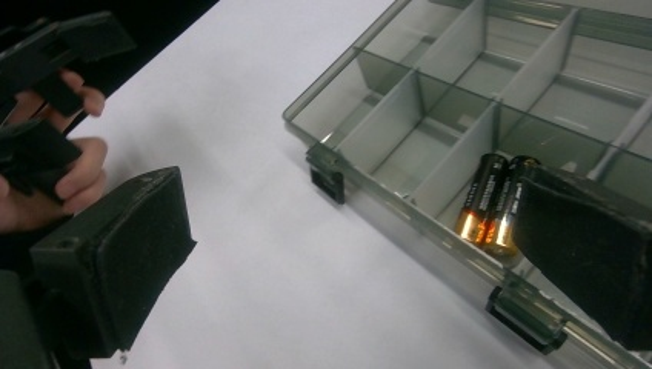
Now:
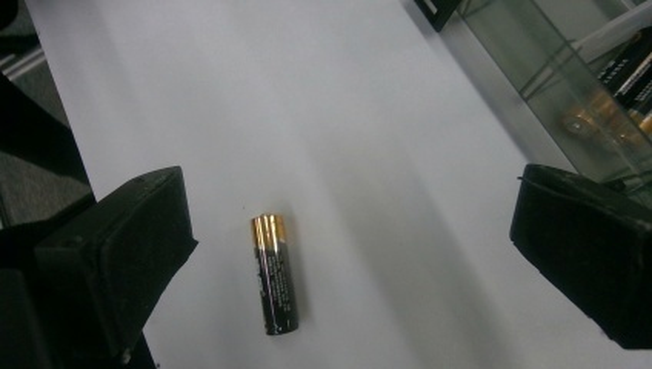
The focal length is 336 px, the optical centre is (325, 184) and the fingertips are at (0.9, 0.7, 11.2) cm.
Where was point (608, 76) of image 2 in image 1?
[468, 199]
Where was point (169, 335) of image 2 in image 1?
out of view
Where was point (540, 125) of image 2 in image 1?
[443, 251]
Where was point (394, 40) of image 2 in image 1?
[314, 219]
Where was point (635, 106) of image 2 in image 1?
[499, 216]
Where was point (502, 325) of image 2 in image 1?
out of view
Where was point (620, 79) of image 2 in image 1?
[477, 200]
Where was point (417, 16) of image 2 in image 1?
[327, 196]
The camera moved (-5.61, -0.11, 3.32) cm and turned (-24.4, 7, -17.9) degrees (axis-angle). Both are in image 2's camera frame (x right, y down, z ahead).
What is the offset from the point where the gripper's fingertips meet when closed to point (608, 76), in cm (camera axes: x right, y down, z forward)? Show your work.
Match in image 1: (468, 199)
Lens distortion: small
With the camera's turn undone = (468, 199) rotated by (24.4, -7, 17.9) degrees = (438, 93)
Disparity in x = 438 - 608 = -170 px
Pixels from centre = 438 - 325 = 113 px
Depth = (focal length · move right - pixels from centre · move ahead) / disparity = (336 · (-5.61) - 113 · 3.32) / (-170) = (-1884.96 - 375.16) / (-170) = -2260.12 / (-170) = 13.3 cm
Right of the camera = (x - centre x) · depth / focal length = (608 - 325) · 13.3 / 336 = 11.2 cm
Down from the camera = (y - centre y) · depth / focal length = (76 - 184) · 13.3 / 336 = -4.3 cm
From the fingertips = (right, down, depth) - fingertips = (11.2, -4.3, 13.3) - (0.9, 0.7, 11.2) = (10.3, -5.0, 2.1) cm
Between the fingers? no
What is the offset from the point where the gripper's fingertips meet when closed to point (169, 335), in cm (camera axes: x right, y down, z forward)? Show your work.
Match in image 1: out of view, so can't triangulate
Estimated depth ≈ 15.2 cm
Right of the camera ≈ -7.1 cm
Down from the camera ≈ 7.0 cm
From the fingertips = (right, down, depth) - fingertips = (-7.1, 7.0, 15.2) - (0.9, 0.7, 11.2) = (-8.0, 6.3, 4.0) cm
Between the fingers? no
